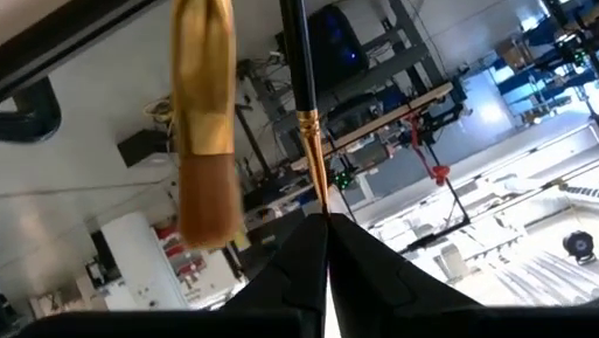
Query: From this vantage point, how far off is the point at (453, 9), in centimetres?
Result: It's about 349.2 centimetres away.
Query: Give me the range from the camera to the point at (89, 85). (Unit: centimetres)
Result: Close to 205.0 centimetres.
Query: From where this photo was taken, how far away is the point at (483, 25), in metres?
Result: Somewhere near 4.129 metres.
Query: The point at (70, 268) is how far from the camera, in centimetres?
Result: About 582.4 centimetres from the camera.
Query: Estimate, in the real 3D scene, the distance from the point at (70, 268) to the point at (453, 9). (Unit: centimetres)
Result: It comes to 626.6 centimetres.
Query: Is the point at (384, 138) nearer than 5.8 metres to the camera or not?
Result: yes
